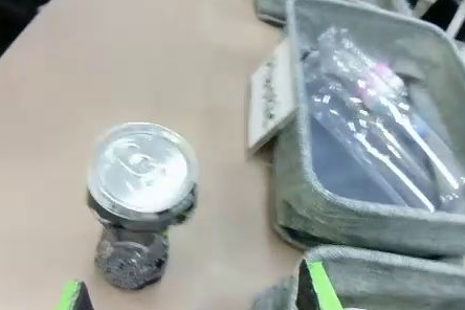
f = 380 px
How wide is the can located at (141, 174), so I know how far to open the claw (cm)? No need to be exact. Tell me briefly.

About 5 centimeters.

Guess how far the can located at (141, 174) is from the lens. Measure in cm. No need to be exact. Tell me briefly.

19 centimeters.

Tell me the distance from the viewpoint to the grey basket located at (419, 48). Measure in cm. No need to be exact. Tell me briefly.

It's 41 centimeters away.

